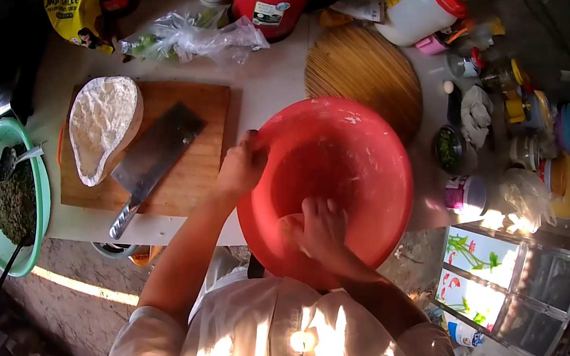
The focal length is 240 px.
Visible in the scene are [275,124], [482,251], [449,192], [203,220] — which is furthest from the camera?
[482,251]

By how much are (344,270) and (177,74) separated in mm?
509

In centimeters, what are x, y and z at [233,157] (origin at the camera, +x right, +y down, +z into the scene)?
(-7.8, -3.2, 35.8)

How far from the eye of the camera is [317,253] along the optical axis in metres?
0.406

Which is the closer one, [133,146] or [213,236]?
[213,236]

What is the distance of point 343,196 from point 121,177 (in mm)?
510

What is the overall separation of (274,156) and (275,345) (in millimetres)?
398

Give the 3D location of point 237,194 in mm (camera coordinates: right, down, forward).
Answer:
(-69, 23, 345)

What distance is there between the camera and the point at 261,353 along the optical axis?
0.181 m

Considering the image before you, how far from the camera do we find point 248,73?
1.669ft

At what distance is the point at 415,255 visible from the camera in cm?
163.1

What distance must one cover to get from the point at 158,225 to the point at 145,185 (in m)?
0.092

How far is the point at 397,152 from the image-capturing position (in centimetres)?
46.8

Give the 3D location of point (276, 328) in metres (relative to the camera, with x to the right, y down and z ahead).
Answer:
(-0.009, 0.157, 0.216)

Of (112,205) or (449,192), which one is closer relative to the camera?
(112,205)

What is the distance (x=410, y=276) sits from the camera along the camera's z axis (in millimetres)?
1632

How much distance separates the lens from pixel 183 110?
45.5 cm

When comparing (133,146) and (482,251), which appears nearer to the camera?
(133,146)

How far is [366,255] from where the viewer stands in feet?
1.575

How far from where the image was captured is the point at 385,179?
532 millimetres

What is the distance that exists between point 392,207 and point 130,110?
58.2 centimetres

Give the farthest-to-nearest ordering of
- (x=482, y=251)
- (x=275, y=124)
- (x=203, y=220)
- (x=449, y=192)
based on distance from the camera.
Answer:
(x=482, y=251)
(x=449, y=192)
(x=275, y=124)
(x=203, y=220)

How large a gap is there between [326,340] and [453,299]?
1915 mm
